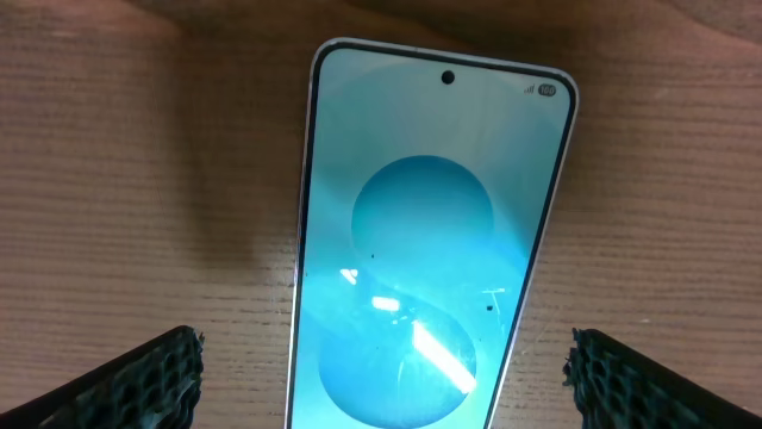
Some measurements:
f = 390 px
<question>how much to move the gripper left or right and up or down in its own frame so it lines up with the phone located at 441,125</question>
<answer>right 1.6 centimetres, up 4.9 centimetres</answer>
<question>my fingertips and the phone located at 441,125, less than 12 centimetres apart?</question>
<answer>yes</answer>
